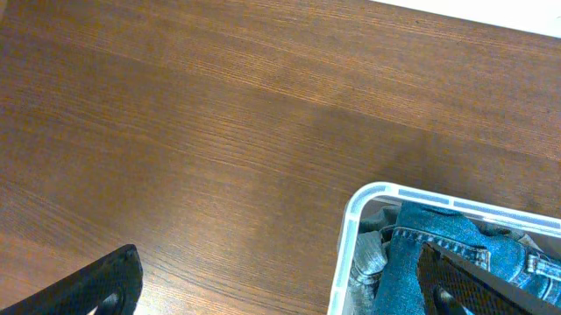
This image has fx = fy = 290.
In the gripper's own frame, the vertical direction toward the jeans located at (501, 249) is down.
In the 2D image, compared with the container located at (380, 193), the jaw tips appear lower.
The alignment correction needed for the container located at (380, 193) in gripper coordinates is 7.8 centimeters to the right and 5.0 centimeters down.
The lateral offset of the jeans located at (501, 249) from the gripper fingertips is 17.7 centimeters to the right.
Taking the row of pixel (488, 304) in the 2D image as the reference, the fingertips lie above it.
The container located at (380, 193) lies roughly 14.8 centimeters from the fingertips.
